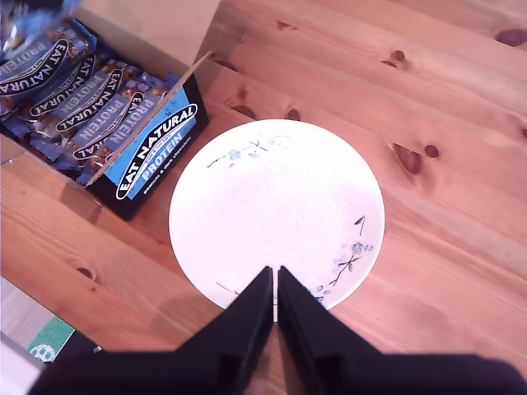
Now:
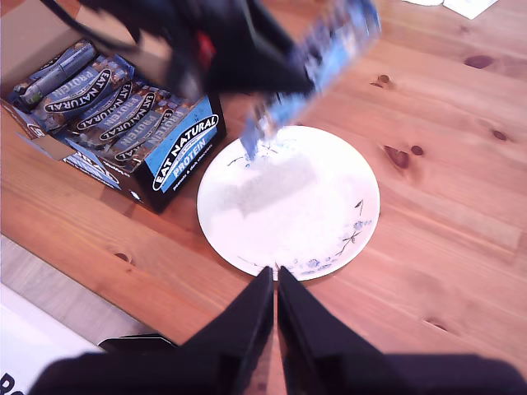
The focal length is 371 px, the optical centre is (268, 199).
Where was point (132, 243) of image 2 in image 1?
[96, 256]
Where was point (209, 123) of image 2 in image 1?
[185, 115]
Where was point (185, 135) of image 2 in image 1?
[154, 133]
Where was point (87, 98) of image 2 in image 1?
[40, 77]
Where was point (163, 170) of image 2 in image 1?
[128, 176]
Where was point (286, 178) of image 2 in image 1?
[276, 183]
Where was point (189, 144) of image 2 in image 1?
[161, 142]
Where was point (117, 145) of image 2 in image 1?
[76, 138]
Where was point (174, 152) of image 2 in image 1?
[141, 155]
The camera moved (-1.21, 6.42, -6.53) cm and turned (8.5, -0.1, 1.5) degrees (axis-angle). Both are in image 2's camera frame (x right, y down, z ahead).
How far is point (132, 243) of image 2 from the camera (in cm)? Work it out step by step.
Same point in image 1: (96, 256)
Lens distortion: small
With the camera's turn undone = (96, 256) rotated by (-8.5, 0.1, -1.5) degrees = (93, 319)
Disparity in y = 319 − 243 = 76 px
Pixels from centre = 319 − 199 = 120 px
Depth = (focal length × move down − pixels from centre × move ahead) / disparity = (371 × 6.42 − 120 × (-6.53)) / 76 = (2381.82 − (-783.6)) / 76 = 3165.42 / 76 = 41.7 cm
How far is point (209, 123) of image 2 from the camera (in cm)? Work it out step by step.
Same point in image 1: (185, 115)
Lens distortion: small
With the camera's turn undone = (185, 115) rotated by (-8.5, 0.1, -1.5) degrees = (186, 174)
Disparity in y = 174 − 123 = 51 px
Pixels from centre = 174 − 199 = -25 px
Depth = (focal length × move down − pixels from centre × move ahead) / disparity = (371 × 6.42 − (-25) × (-6.53)) / 51 = (2381.82 − 163.25) / 51 = 2218.57 / 51 = 43.5 cm
